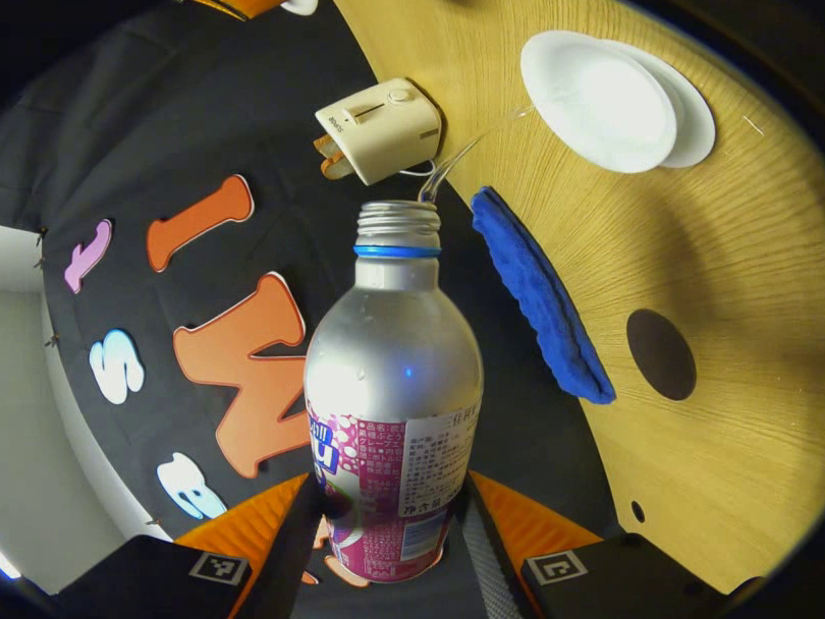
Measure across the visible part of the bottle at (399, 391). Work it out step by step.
Actual span ≈ 5.6 cm
Endpoints: (305, 391), (482, 391)
Apparent span = 482 − 305 = 177 px
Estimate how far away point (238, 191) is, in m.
0.573
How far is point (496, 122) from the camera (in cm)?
25.5
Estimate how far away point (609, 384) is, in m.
0.336
